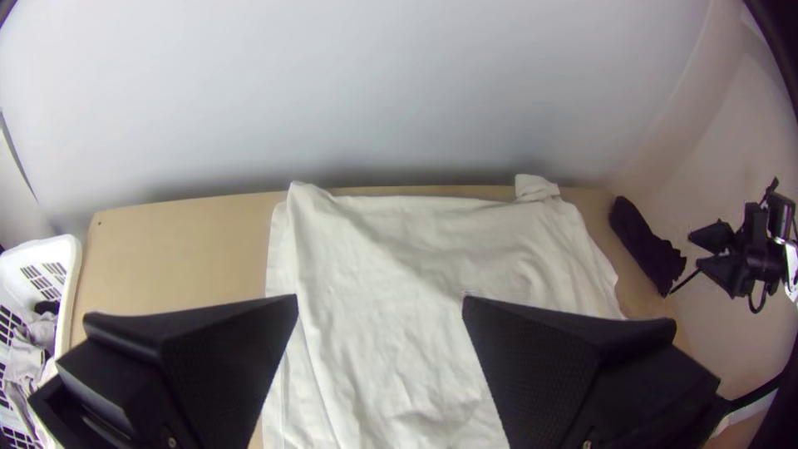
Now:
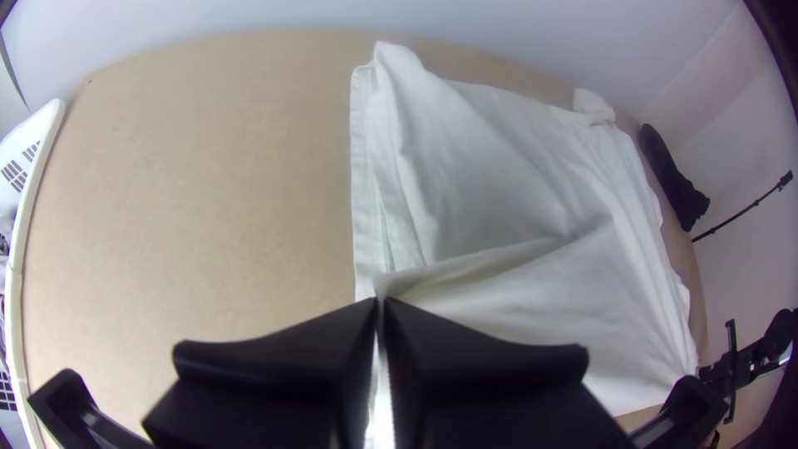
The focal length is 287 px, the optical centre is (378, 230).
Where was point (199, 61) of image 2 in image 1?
[193, 229]
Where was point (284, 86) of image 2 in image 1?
[265, 267]
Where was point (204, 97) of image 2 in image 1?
[202, 274]
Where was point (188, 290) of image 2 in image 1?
hidden
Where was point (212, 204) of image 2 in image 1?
hidden
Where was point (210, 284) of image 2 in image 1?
hidden
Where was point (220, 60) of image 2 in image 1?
[211, 231]
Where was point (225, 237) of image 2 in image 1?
hidden
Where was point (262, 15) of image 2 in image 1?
[243, 162]
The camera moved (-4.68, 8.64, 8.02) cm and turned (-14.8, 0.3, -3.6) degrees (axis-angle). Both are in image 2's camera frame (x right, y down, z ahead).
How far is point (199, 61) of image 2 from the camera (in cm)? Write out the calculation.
Match in image 1: (193, 229)
Lens distortion: too large to triangulate
Depth by eye ≈ 22.6 cm
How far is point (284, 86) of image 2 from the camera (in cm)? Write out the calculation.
Match in image 1: (265, 267)
Lens distortion: too large to triangulate
Depth by eye ≈ 23.2 cm
